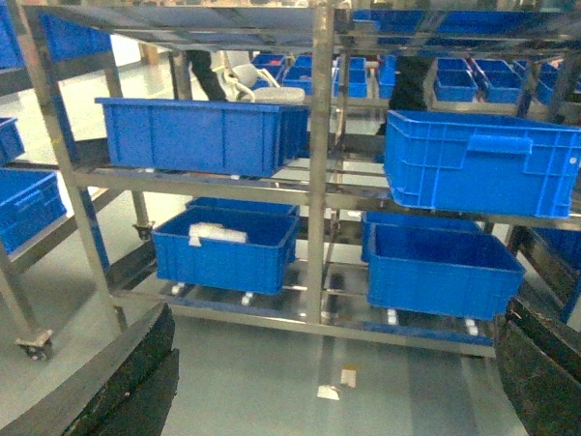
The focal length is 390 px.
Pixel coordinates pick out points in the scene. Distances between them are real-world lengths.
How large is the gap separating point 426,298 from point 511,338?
1.117 m

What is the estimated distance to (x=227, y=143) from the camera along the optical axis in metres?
0.974

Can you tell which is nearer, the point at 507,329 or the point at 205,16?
the point at 507,329

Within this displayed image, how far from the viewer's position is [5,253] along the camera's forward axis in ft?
3.733

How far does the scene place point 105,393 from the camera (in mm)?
71

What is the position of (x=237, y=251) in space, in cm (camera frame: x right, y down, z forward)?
(-16.1, 10.4, 120.2)

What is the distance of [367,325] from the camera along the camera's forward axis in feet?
3.664

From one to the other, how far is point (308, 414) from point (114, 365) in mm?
1197

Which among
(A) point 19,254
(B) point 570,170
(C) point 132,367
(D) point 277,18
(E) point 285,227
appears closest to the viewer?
(C) point 132,367

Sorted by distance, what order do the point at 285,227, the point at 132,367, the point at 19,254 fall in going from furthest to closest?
the point at 285,227 → the point at 19,254 → the point at 132,367

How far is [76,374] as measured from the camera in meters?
0.073

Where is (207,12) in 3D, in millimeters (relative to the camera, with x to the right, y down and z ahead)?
(-177, -441, 853)

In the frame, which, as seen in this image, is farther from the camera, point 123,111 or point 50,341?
point 50,341

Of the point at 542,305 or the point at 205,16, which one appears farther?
the point at 542,305

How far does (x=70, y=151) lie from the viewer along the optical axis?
1.004m

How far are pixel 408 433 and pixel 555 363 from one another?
1.196 meters

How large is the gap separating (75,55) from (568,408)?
1598 mm

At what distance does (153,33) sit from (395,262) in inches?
38.11

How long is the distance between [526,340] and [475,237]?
1400 millimetres

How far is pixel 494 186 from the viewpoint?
71.0cm

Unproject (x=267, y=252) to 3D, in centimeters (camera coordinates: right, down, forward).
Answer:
(-6.9, 10.5, 118.3)

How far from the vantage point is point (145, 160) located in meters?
1.031

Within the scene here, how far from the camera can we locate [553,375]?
0.080m
